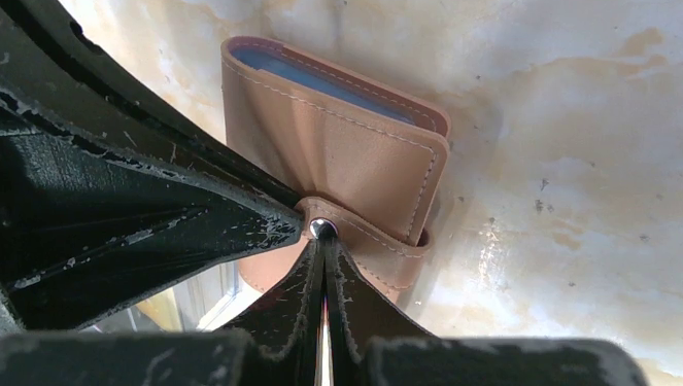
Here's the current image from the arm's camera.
(1) Compute the depth of the marbled table at (602, 90) in camera coordinates. (in cm)
Solution: About 9.7 centimeters from the camera.
(2) What's the z-distance of the strap at (385, 238) from the camera, in cm?
Solution: It's roughly 13.4 centimeters from the lens.
(3) What's the camera depth reading for the metal snap at (318, 230), in cm?
Solution: Roughly 14.5 centimeters from the viewpoint.
(4) Please determine how far apart the point at (49, 238) and the metal snap at (318, 230) are. (in cm)
Solution: Just about 7.4 centimeters.
(5) I need to know: is the point at (438, 127) nearer the camera than the point at (414, 310) is? (Y/N)
Solution: Y.
